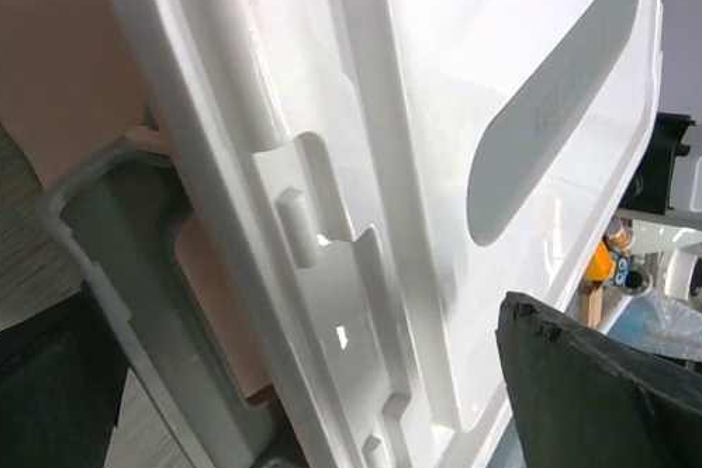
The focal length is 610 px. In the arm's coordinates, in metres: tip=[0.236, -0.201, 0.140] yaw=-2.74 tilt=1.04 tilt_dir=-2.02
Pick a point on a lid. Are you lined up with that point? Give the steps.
Lid: at (396, 33)
Spot straight below the gripper: (314, 295)
Gap right in the image: about -0.010 m, ignoring height (the point only appears right of the landing spot because of the viewpoint)
Gap up in the image: about 0.061 m
Image right, in the arm's axes = (cos(yaw), sin(yaw)) = (cos(-2.74), sin(-2.74)) = (-0.920, -0.391)
Image up, in the arm's axes = (-sin(yaw), cos(yaw)) = (0.391, -0.920)
Move = gap right * image right + gap up * image up = -0.010 * (-0.920, -0.391) + 0.061 * (0.391, -0.920) = (0.033, -0.052) m
Goal = tip + move = (0.236, -0.201) + (0.033, -0.052) = (0.269, -0.253) m
Length of the move = sqrt(0.033^2 + (-0.052)^2) = 0.062 m
Lined up (within 0.02 m)? 0.062 >= 0.02, so no
